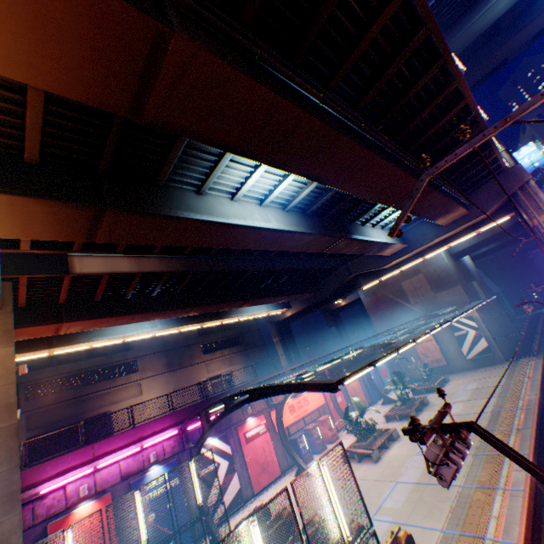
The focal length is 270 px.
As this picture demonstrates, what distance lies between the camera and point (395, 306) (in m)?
37.0

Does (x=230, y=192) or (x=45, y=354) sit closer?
(x=230, y=192)

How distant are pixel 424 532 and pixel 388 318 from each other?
95.9ft

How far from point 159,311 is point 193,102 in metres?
16.2

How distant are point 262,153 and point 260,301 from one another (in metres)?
19.9

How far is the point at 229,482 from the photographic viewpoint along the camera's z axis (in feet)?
58.9

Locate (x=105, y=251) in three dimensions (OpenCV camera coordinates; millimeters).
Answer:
(-8109, -1016, 13273)

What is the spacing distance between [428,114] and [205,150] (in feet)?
33.6

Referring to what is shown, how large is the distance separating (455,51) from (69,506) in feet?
153

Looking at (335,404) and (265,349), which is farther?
(265,349)

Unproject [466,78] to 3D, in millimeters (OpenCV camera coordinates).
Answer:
(22671, -22572, 31750)

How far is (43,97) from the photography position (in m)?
6.34

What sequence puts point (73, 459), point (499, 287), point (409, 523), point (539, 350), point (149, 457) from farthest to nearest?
point (499, 287) > point (539, 350) > point (149, 457) > point (73, 459) > point (409, 523)

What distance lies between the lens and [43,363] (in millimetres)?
31531

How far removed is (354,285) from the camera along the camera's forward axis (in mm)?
31625

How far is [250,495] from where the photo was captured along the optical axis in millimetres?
18516

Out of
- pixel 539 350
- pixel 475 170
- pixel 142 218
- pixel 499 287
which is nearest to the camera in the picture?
pixel 142 218

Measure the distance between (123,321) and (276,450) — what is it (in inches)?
595

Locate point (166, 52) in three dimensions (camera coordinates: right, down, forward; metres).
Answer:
(-2.05, -4.25, 5.26)

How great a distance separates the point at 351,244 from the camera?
66.2 ft

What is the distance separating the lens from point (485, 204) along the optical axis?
21.7 meters

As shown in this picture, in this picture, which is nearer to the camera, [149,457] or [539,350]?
[149,457]

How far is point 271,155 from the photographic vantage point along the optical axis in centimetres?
880
